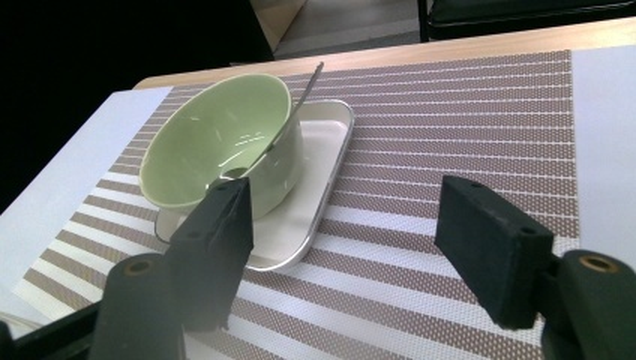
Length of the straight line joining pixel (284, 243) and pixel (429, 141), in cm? 12.7
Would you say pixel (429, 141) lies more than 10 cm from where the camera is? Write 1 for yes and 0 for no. 1
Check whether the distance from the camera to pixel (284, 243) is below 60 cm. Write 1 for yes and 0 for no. 1
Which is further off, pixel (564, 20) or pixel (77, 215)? pixel (564, 20)
